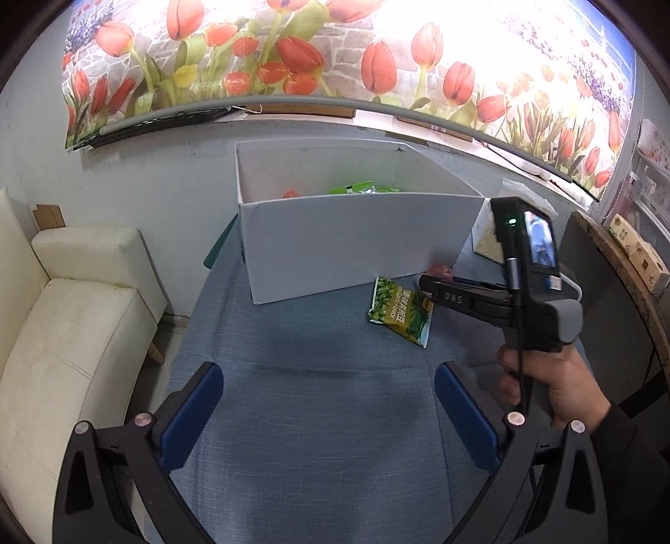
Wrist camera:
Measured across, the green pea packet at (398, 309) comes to 7.2 cm.
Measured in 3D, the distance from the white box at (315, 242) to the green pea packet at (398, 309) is 11.2 cm.
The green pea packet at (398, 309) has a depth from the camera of 26.6 cm.
